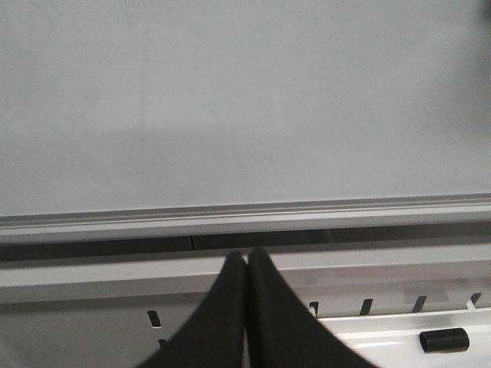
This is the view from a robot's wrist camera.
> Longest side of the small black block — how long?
It comes to about 3 centimetres.
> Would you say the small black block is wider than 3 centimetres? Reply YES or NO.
NO.
